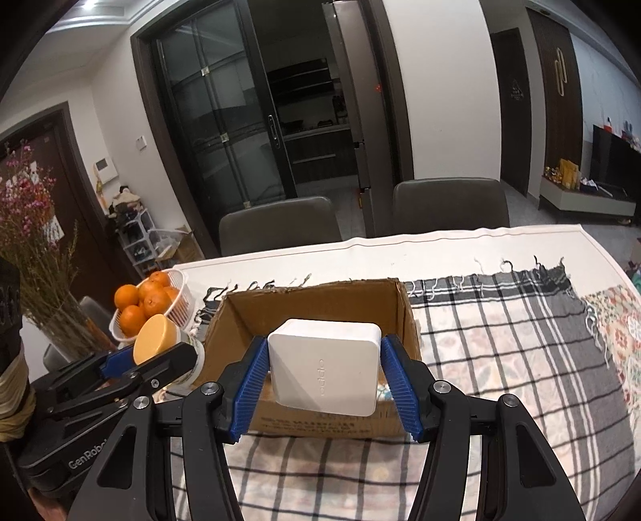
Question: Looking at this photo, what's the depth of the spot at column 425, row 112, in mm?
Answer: 1010 millimeters

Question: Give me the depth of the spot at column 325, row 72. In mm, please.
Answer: 2408 millimeters

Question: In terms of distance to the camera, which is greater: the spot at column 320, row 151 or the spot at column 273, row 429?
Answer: The spot at column 320, row 151

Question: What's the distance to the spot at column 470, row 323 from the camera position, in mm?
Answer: 367 millimeters

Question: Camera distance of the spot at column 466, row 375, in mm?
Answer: 300 millimeters

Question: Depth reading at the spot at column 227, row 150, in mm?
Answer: 1355 millimeters

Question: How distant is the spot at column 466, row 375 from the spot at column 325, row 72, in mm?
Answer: 3508 millimeters

